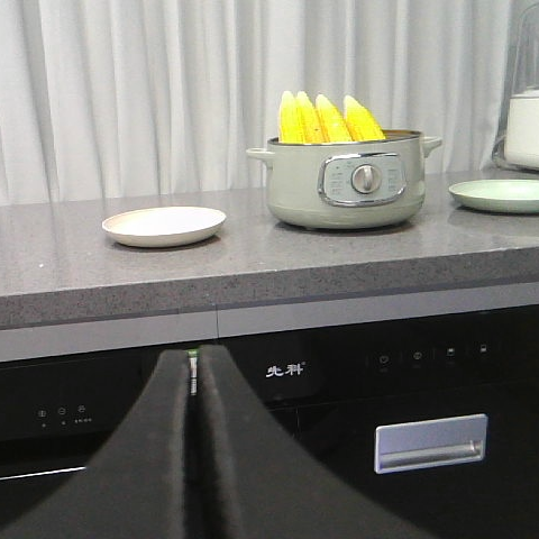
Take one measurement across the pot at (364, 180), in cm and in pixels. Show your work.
True size ≈ 22.9 cm
Opposite edges: (266, 187), (423, 176)
Size in the image = √((423 - 266)² + (187 - 176)²) = 157 px
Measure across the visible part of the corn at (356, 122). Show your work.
True size ≈ 4.3 cm
Opposite edges: (348, 127), (371, 113)
Size in the image = √((371 - 348)² + (127 - 113)²) = 27 px
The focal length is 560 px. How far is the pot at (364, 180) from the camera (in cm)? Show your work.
Depth = focal length · true size / size in the image = 560 · 22.9 / 157 = 81.7 cm
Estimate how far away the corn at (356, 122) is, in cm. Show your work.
Depth = focal length · true size / size in the image = 560 · 4.3 / 27 = 89.2 cm
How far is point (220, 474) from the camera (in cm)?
8.0
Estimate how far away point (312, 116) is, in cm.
94.8
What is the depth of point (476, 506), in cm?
83.4
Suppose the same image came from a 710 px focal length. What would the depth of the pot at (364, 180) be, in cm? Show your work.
Depth = focal length · true size / size in the image = 710 · 22.9 / 157 = 103.6 cm
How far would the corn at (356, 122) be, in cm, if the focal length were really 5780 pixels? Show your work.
Depth = focal length · true size / size in the image = 5780 · 4.3 / 27 = 920.5 cm
